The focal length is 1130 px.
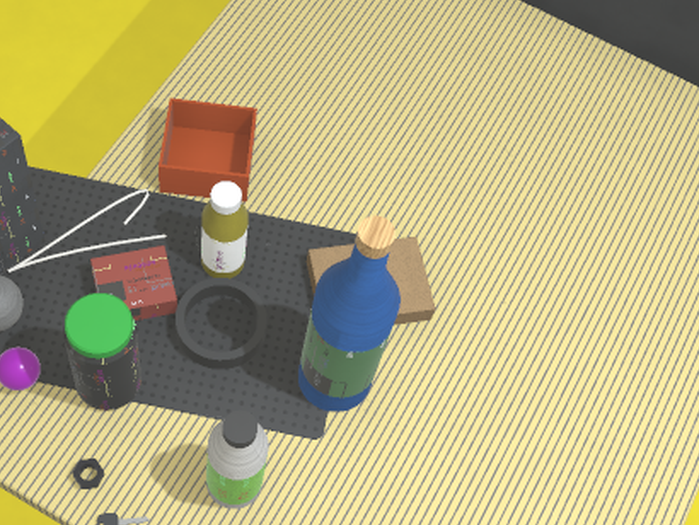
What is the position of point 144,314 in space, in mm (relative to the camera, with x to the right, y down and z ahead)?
(-212, 54, 1159)

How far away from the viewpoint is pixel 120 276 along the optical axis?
1155 millimetres

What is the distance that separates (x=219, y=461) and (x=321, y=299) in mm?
169

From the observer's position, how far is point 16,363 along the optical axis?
108.4cm

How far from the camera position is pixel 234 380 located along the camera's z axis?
1149mm

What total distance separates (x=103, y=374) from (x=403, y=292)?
33.2 centimetres

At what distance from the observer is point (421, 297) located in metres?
1.190

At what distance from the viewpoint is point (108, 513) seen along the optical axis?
1065 mm

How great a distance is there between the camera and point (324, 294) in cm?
98.4

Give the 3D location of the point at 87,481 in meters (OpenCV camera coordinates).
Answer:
(-0.250, 0.209, 1.068)

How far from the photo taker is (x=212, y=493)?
1.074 m

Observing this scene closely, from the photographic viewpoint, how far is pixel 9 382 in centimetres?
108.6

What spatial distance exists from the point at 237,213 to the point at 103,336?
0.192m
